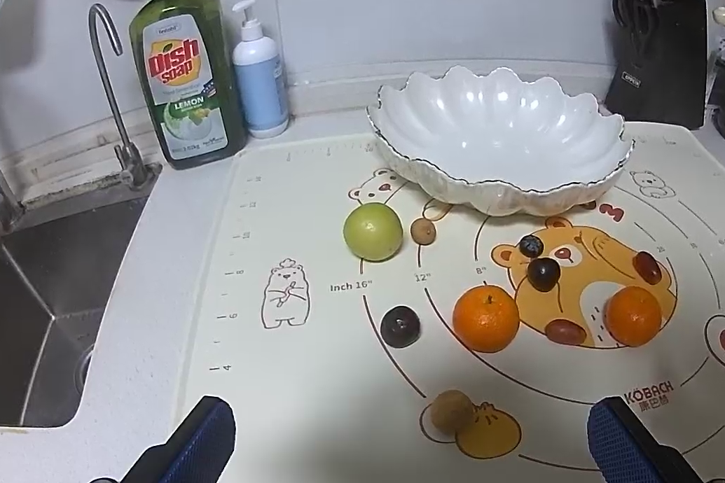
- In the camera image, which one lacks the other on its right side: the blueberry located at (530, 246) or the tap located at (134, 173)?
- the blueberry
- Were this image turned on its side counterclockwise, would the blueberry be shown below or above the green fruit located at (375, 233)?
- above
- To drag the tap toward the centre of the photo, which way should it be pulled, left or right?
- right
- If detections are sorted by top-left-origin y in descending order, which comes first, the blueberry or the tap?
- the blueberry
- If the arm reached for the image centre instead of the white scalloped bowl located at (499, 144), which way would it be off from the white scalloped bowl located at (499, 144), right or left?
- left
